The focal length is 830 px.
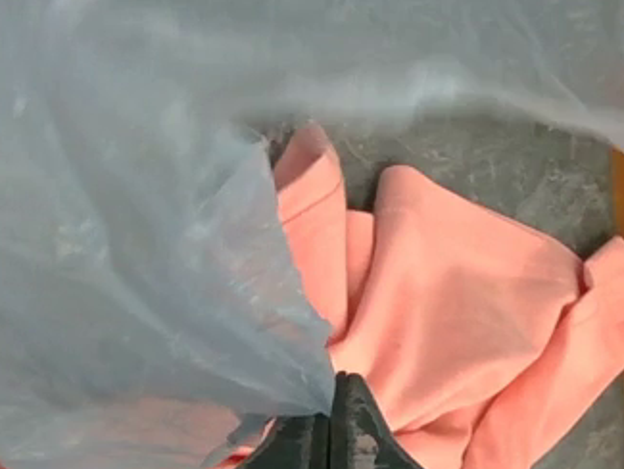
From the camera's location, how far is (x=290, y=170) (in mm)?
325

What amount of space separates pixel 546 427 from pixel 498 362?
7.4cm

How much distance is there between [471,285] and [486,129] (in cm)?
7.9

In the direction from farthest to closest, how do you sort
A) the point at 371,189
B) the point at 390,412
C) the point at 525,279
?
the point at 525,279
the point at 371,189
the point at 390,412

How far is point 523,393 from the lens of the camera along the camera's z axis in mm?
410

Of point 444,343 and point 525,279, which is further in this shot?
point 525,279

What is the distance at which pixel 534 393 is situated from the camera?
0.41 meters

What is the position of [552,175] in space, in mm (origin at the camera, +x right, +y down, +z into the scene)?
(129, -31, 444)

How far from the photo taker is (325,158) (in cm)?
32.0

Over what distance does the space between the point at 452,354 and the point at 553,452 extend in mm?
129

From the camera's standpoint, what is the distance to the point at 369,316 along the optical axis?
0.34 metres

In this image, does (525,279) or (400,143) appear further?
(525,279)

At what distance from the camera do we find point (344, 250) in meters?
0.33

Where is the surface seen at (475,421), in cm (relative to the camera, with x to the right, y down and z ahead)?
(8.1, 9.3, 40.3)

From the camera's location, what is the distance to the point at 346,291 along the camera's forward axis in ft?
1.10

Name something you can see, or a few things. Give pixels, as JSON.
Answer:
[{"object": "film", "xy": [16, 168]}]

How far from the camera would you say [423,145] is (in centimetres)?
39.6

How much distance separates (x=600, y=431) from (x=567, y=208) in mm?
134
